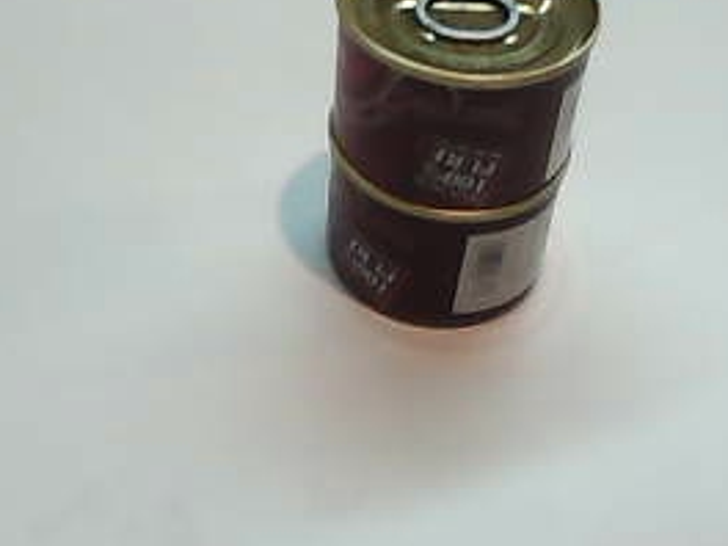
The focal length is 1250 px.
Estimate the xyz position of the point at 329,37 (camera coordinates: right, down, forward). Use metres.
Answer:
(-0.010, -0.069, 0.359)

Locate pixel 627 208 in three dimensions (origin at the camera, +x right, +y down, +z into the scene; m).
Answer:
(0.067, -0.017, 0.318)

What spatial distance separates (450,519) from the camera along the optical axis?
255 millimetres

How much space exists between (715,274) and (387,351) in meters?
0.08

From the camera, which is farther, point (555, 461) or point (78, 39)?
point (78, 39)

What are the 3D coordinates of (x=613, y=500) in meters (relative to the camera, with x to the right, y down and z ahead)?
(0.050, 0.045, 0.260)

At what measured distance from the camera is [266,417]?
0.27 meters

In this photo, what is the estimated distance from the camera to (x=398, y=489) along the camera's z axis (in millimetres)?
259

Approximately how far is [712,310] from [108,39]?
18.0cm

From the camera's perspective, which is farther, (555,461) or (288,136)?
(288,136)

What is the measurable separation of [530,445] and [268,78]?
133mm

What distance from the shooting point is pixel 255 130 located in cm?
32.9

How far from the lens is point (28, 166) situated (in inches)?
12.40

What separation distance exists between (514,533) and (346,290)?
7.0 cm

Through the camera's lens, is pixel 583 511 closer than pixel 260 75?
Yes

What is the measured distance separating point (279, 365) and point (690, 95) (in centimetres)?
15.0

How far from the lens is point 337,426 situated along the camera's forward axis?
0.27 meters

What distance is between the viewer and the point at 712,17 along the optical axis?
37.7 cm

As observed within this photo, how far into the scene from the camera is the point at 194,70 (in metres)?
0.34

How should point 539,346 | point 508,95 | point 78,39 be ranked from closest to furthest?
point 508,95, point 539,346, point 78,39

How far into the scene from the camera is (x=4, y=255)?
294 millimetres

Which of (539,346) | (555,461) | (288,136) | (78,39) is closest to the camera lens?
(555,461)

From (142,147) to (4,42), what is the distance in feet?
0.20
